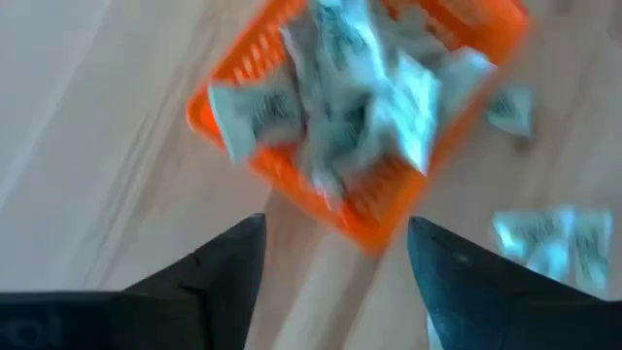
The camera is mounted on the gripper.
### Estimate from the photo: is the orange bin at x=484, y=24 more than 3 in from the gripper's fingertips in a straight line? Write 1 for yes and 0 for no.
1

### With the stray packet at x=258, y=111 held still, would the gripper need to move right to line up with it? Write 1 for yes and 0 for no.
0

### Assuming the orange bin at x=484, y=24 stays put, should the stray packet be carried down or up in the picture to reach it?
Up

